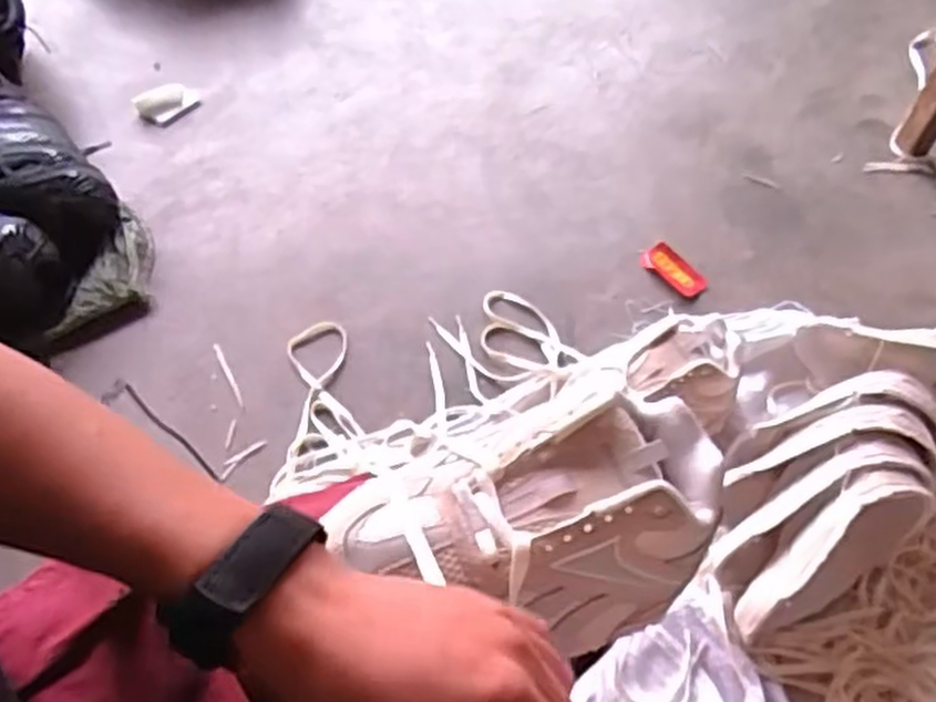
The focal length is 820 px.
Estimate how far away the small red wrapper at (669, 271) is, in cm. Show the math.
Edges: (646, 248), (701, 295)
True size ≈ 9.8 cm
Apparent size = √((701 − 646)² + (295 − 248)²) = 72 px
Distance from the camera = focal length × true size / apparent size = 820 × 9.8 / 72 = 111.6 cm
